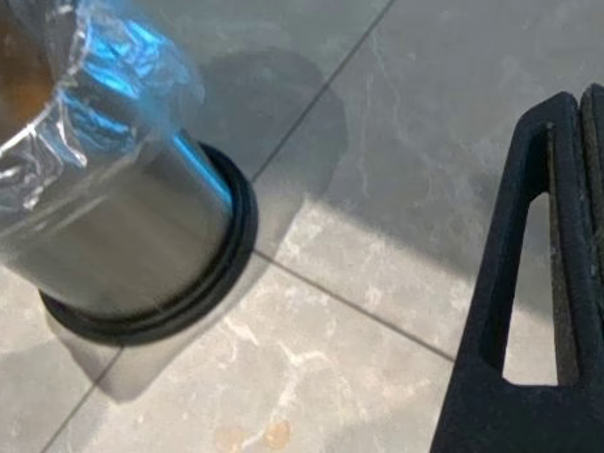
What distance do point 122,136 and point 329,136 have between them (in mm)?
292

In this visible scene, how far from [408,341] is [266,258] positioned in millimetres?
170

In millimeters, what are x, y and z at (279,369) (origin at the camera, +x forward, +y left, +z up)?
(805, 16, -129)

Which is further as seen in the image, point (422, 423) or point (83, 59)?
point (422, 423)

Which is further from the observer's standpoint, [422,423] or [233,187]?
[233,187]

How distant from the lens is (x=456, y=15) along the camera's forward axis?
0.92 m

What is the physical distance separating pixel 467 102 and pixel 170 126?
0.33 metres

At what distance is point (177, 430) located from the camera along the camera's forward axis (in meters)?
0.81

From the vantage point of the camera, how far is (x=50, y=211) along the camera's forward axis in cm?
64.0

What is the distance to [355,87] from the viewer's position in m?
0.92

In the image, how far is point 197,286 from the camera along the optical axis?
844 millimetres

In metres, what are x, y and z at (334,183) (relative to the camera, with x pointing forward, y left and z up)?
(0.870, -0.035, 0.043)

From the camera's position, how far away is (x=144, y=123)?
666 mm

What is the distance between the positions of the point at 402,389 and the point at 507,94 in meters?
0.32

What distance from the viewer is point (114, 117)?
0.65 m

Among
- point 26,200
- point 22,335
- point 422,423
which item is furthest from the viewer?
point 22,335

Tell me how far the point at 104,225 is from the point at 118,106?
0.11m

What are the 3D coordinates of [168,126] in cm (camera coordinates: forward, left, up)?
(67.1, 9.6, 7.6)

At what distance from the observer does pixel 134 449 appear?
819 mm

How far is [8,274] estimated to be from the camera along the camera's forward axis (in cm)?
94.0

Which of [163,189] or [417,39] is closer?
[163,189]

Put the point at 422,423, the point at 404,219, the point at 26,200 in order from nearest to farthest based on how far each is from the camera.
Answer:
the point at 26,200 → the point at 422,423 → the point at 404,219

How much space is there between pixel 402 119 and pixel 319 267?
17.8 cm
